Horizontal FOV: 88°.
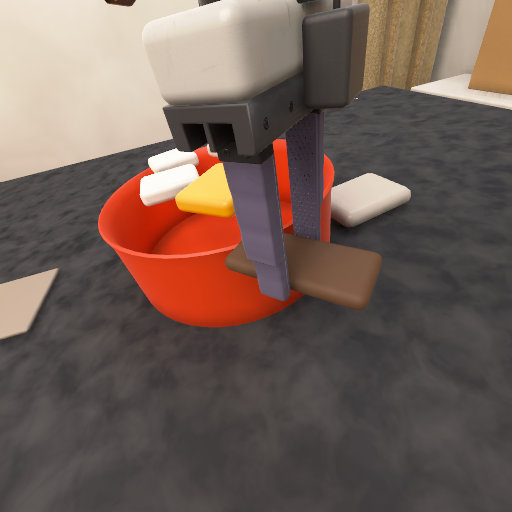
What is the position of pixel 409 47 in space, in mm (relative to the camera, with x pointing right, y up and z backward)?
(790, 1074, -1346)

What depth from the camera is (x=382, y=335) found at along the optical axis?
328 mm

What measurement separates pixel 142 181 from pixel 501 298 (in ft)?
1.72

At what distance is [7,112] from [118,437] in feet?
5.22

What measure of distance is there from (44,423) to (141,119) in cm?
140.3

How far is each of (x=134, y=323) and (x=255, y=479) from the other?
0.894 feet

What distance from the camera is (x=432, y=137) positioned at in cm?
73.4

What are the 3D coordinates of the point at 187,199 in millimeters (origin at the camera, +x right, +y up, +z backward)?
(-87, 72, -333)

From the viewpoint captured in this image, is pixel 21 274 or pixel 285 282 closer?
pixel 285 282

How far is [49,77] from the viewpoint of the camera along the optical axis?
115.9cm

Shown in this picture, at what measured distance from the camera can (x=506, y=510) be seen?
0.671 ft

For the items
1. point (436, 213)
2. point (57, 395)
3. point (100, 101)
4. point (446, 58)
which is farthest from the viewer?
point (446, 58)

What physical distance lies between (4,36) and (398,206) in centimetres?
160.8

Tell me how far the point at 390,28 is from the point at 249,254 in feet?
5.38

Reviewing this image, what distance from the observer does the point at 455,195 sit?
1.697 feet

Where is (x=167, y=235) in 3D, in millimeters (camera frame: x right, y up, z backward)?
(-194, 45, -574)

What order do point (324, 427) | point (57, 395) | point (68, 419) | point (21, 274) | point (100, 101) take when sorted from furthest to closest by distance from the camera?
point (100, 101)
point (21, 274)
point (57, 395)
point (68, 419)
point (324, 427)

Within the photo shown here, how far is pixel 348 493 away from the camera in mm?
227

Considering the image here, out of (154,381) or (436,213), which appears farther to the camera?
(436,213)

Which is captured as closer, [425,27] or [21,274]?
[21,274]

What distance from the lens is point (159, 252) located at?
0.53 m

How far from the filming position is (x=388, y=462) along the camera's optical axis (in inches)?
9.34

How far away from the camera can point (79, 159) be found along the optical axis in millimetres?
1381
